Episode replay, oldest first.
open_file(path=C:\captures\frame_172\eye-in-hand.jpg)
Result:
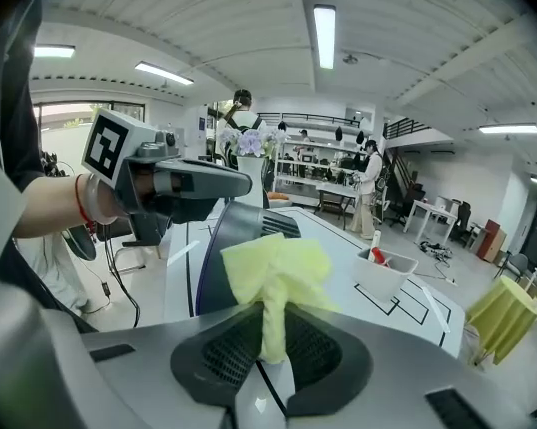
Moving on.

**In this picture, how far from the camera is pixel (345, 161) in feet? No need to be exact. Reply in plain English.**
I'd estimate 9 ft.

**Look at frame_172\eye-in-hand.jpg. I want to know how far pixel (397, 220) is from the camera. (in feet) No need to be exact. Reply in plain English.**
About 10 ft from the camera.

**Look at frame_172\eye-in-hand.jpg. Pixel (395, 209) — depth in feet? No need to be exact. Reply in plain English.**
The depth is 10 ft.

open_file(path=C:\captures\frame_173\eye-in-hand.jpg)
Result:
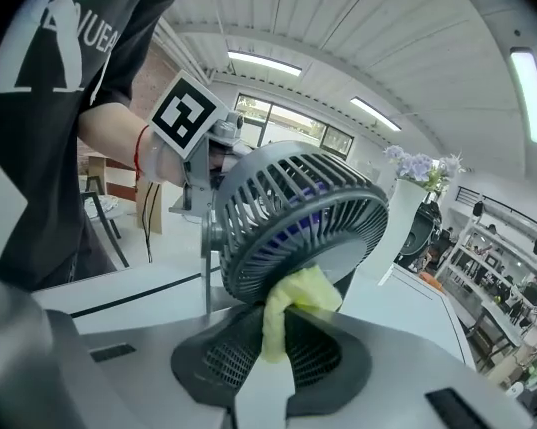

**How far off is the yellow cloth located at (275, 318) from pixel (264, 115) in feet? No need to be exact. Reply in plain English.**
The distance is about 16 ft.

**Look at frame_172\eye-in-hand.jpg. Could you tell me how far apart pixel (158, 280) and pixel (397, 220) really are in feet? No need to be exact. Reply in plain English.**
Best guess: 15 ft.

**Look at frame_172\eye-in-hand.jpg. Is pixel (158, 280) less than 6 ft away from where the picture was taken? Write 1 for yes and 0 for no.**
1

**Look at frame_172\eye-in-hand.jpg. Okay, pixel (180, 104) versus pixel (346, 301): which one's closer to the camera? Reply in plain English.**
Pixel (346, 301) is closer.

